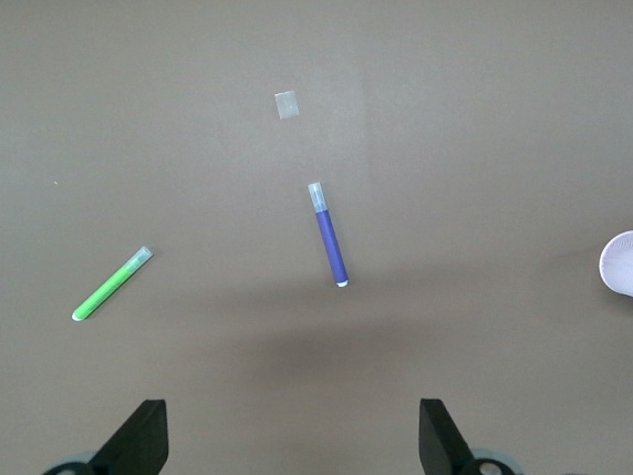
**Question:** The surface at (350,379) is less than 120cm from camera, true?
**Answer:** yep

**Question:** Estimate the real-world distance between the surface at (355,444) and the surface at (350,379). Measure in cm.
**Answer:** 9.2cm

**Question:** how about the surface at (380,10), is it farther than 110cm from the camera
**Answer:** nope

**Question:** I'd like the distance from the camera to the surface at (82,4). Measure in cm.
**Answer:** 51.2cm

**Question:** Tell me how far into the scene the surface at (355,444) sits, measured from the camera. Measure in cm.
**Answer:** 56.3cm

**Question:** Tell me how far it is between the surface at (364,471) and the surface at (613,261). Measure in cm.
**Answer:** 41.5cm

